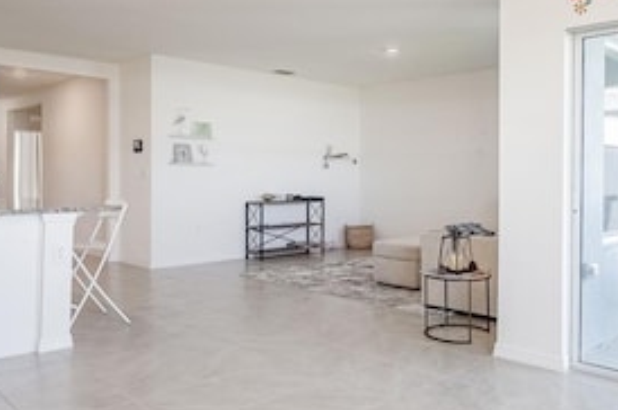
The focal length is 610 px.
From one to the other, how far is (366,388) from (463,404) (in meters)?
0.54

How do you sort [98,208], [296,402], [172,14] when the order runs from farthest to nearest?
[172,14] → [98,208] → [296,402]

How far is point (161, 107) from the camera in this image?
301 inches

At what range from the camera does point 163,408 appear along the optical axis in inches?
122

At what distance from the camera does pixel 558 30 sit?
3407mm

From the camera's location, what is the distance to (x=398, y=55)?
7368mm

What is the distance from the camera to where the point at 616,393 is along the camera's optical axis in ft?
10.2

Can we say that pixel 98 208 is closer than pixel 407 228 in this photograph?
Yes

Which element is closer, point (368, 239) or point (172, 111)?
point (172, 111)

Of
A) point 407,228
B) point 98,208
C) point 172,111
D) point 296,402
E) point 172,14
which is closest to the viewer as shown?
point 296,402

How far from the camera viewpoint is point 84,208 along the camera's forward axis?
441cm

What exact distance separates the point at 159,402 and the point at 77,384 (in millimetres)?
602

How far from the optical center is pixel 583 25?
3.31m

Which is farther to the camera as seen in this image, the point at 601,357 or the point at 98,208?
the point at 98,208

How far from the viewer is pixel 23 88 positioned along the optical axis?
10.2 meters

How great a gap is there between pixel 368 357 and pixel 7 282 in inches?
91.6

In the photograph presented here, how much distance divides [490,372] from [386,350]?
0.74m

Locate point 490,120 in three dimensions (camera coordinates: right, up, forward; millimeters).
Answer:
(2550, 1178, 8147)

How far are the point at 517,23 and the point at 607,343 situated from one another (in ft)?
6.72

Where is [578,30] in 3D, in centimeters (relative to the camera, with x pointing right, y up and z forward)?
(158, 102, 335)

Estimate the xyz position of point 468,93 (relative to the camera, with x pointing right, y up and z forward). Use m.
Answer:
(2.32, 1.61, 8.44)

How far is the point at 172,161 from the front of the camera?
7799 millimetres

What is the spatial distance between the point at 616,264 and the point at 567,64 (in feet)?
4.25
